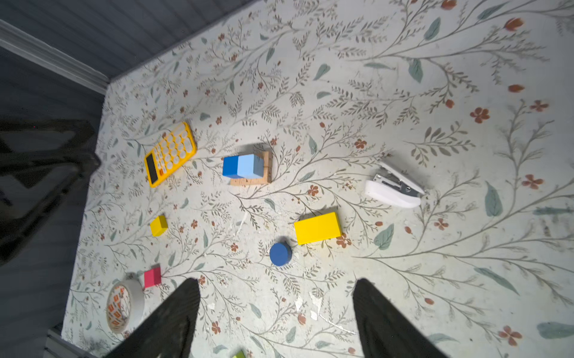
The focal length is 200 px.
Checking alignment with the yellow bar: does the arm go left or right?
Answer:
right
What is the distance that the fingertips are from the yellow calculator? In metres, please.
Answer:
0.432 m
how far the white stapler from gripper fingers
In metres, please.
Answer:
0.197 m
